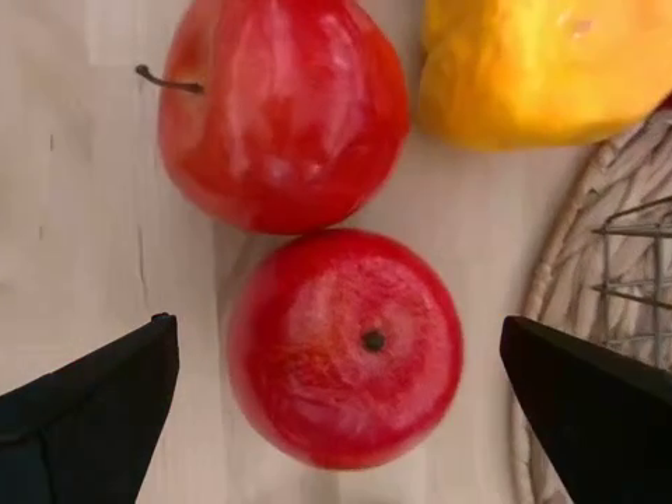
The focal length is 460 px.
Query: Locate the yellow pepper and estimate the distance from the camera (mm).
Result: (560, 63), 128 mm
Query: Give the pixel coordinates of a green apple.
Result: I can't spot any green apple.
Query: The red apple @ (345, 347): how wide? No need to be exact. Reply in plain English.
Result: 72 mm
